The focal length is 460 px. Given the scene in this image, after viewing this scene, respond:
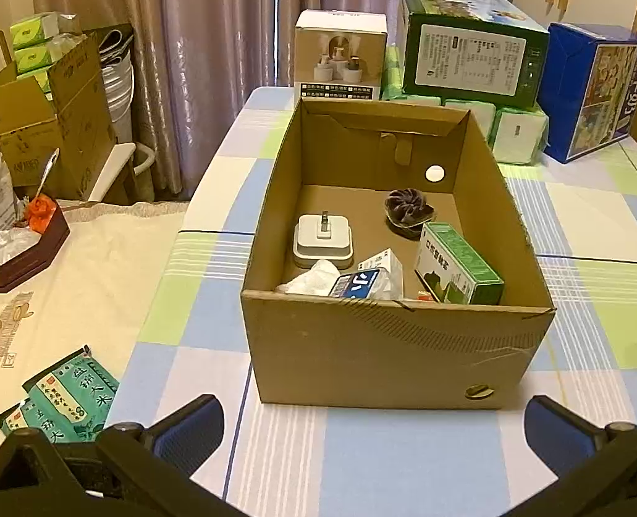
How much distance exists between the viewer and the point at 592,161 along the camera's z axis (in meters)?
0.711

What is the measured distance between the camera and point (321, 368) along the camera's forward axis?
1.102 ft

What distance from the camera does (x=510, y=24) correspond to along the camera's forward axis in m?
0.546

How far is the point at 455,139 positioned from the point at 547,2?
89.7cm

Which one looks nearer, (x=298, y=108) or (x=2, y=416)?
(x=298, y=108)

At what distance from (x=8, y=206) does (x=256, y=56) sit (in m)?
1.054

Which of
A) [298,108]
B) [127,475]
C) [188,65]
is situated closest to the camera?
[127,475]

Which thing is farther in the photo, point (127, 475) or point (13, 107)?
point (13, 107)

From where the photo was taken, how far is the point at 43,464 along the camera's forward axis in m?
0.070

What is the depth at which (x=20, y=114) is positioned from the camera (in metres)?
0.959

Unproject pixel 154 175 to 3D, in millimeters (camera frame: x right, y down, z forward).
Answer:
(-704, -359, 1865)

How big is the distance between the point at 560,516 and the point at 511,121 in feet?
2.233

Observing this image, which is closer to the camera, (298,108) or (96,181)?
(298,108)

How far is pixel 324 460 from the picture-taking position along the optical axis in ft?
1.111

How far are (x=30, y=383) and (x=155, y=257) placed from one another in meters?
0.363

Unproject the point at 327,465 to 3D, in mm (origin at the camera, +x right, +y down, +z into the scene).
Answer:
(4, 161, 335)

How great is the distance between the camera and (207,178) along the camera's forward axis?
641mm

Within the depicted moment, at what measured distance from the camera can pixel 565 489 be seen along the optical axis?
0.204ft

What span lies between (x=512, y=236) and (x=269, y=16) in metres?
1.462

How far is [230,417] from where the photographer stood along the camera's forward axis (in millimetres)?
368

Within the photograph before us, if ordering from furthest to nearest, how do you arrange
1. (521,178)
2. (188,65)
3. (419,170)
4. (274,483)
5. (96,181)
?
(188,65)
(96,181)
(521,178)
(419,170)
(274,483)

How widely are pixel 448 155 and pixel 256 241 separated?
13.28 inches

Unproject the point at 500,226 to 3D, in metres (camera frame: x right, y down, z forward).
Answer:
(0.169, -0.032, 0.407)
